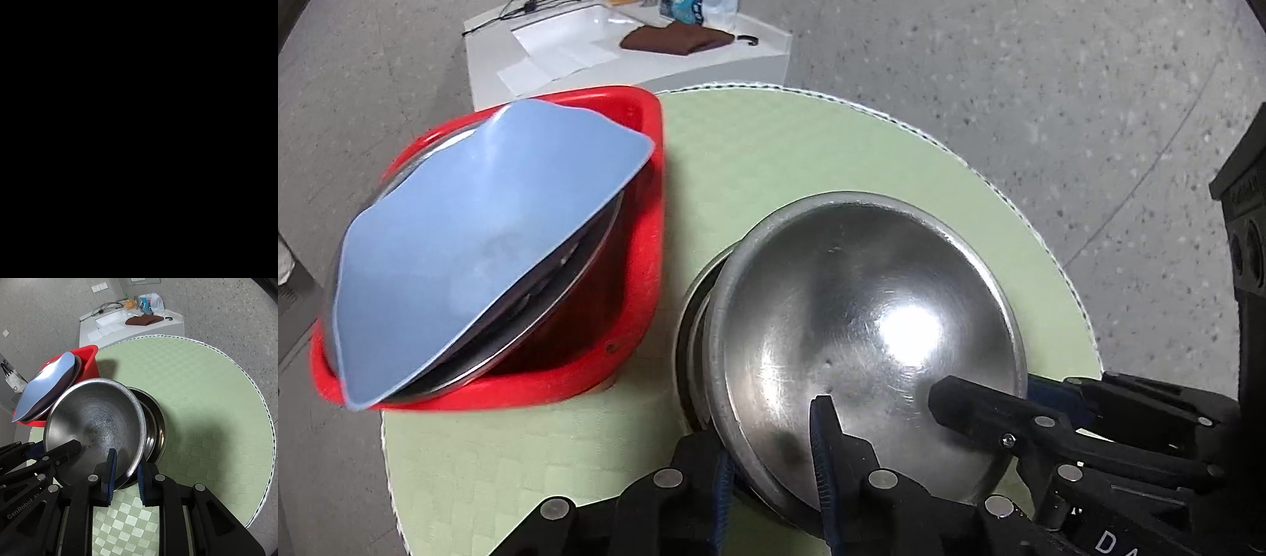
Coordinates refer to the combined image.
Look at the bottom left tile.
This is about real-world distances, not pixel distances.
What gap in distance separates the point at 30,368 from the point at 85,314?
1.03m

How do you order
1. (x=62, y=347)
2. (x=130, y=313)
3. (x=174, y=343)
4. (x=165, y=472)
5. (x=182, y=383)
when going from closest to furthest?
(x=165, y=472) → (x=182, y=383) → (x=174, y=343) → (x=130, y=313) → (x=62, y=347)

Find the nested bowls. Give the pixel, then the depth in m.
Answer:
(154, 425), 0.172 m

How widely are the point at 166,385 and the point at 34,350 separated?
1777mm

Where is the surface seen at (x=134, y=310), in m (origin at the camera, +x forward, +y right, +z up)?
(0.861, -0.011, 0.893)

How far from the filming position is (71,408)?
14.5 centimetres

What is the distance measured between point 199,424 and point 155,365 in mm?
170

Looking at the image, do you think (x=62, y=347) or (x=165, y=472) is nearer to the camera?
(x=165, y=472)

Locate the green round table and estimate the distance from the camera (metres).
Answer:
(202, 385), 0.241 metres

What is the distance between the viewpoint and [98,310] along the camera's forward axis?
1.07 m

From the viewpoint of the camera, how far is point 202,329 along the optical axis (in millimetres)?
477

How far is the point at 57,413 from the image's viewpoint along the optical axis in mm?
140

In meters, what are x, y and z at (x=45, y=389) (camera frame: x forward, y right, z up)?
(0.226, -0.193, 0.059)

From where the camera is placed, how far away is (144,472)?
8.5 cm

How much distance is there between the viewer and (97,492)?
0.07 meters

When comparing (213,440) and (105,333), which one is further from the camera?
(105,333)

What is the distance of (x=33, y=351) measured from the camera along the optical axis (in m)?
1.13

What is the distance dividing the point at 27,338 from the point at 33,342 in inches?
4.30

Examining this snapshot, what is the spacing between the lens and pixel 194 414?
0.22 meters
